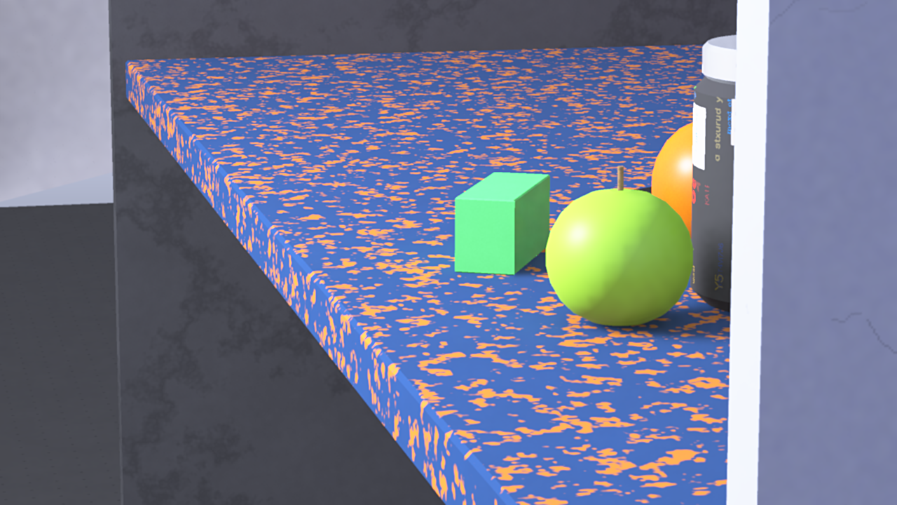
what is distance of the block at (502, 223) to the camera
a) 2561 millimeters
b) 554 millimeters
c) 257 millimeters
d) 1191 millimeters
d) 1191 millimeters
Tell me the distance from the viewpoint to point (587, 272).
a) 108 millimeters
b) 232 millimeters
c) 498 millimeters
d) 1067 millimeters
d) 1067 millimeters
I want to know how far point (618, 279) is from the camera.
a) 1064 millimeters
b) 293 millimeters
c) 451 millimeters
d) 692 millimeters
a) 1064 millimeters
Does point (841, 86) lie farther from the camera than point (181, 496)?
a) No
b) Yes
a) No
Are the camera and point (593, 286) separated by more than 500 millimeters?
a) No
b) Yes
b) Yes
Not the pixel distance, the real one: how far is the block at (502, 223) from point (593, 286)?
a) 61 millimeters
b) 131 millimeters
b) 131 millimeters
